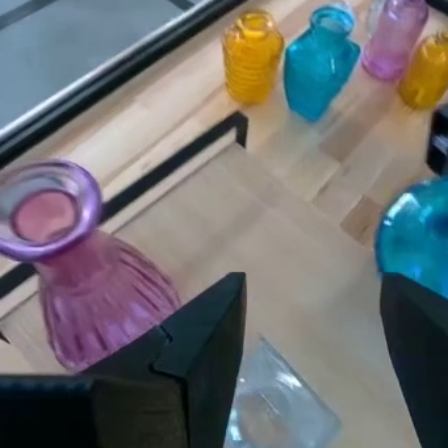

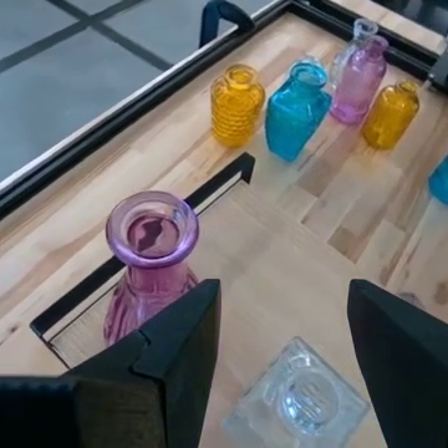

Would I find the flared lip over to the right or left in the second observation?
Left
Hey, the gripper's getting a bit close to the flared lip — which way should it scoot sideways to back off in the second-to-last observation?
Right
